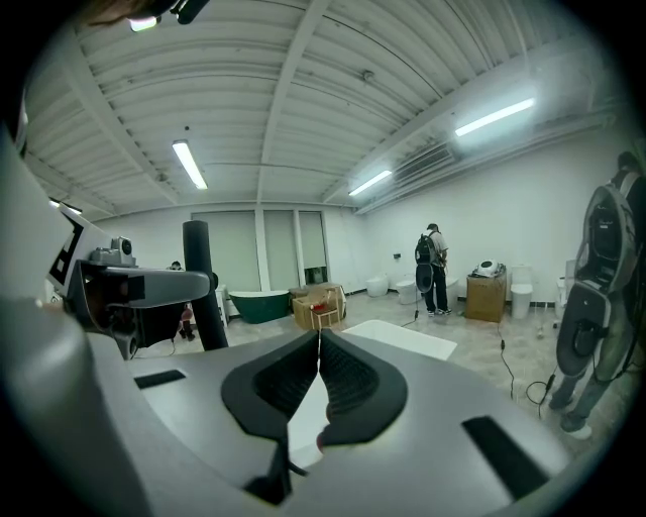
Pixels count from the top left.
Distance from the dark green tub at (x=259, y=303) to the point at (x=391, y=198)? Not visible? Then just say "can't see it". 3.83 m
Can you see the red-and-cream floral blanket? no
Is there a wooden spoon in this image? no
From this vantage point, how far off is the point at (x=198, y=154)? 1.68 m
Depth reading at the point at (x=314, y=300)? 2.58 m
